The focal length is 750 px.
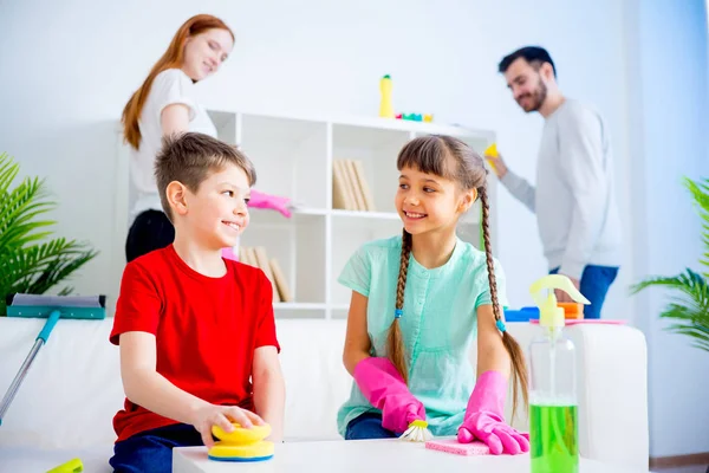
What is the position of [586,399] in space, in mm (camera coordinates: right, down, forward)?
(501, 351, 1617)

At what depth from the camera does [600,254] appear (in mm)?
3070

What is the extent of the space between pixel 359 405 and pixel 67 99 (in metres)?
2.29

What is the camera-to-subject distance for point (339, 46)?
149 inches

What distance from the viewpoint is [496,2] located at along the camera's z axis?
418 centimetres

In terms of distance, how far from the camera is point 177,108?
7.73 feet

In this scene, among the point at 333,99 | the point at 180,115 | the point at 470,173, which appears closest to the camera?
the point at 470,173

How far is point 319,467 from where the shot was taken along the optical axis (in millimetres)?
910

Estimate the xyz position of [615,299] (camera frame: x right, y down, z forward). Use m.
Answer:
(1.46, 0.35, 4.20)

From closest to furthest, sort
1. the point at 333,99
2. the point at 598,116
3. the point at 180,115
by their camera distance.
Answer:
the point at 180,115 → the point at 598,116 → the point at 333,99

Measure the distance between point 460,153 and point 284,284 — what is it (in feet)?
5.97

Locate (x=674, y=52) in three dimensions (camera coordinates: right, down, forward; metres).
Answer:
(1.78, -1.02, 4.17)

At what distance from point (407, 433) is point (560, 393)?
1.31ft

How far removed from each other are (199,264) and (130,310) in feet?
0.57

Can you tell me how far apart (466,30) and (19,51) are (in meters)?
2.26

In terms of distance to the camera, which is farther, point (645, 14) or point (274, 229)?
point (645, 14)

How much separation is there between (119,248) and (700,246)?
9.88 feet

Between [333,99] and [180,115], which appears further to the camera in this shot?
[333,99]

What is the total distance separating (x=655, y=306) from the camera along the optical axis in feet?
13.3

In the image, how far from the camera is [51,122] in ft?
10.4

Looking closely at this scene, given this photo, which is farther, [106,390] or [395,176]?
[395,176]

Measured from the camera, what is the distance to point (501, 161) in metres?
3.68

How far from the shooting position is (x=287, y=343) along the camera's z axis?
6.24ft
